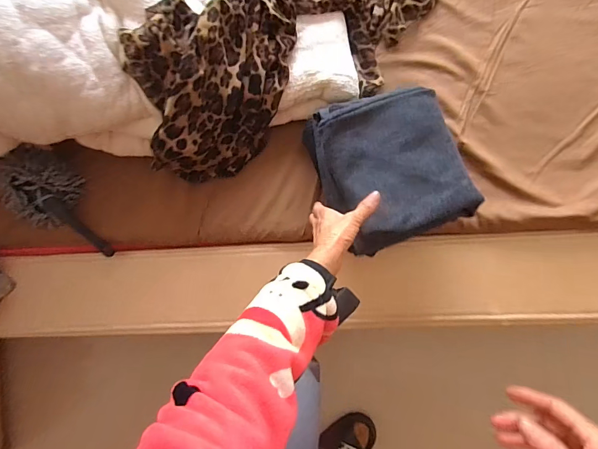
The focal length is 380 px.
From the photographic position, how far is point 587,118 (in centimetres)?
81.5

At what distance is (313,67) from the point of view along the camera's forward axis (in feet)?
2.372

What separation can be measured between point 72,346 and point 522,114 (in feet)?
6.130

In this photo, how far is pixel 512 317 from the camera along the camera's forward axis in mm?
841

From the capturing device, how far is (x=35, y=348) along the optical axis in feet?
4.941

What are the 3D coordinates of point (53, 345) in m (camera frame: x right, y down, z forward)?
(-1.094, 0.536, 1.571)

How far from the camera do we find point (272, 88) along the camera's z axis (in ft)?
2.357

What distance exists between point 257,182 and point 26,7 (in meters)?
0.513

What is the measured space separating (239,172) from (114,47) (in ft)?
1.116

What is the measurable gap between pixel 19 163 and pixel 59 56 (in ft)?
0.980

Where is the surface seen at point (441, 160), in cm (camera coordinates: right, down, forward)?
(22.4, -10.7, 63.9)

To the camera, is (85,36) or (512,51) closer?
(85,36)

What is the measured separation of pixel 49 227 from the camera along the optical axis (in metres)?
0.822

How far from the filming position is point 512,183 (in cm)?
81.2

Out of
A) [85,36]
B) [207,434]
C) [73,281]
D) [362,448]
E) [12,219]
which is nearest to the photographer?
[207,434]

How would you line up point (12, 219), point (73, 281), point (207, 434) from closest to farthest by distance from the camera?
point (207, 434) < point (12, 219) < point (73, 281)

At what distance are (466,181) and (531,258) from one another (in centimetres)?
29.8

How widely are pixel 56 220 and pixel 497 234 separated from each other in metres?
0.948

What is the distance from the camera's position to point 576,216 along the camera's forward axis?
79.3 centimetres

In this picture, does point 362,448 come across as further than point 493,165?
Yes

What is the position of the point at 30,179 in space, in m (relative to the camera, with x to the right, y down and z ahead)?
(-0.598, -0.101, 0.764)

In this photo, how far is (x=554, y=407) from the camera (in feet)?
1.326

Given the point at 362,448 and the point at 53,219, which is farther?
the point at 362,448
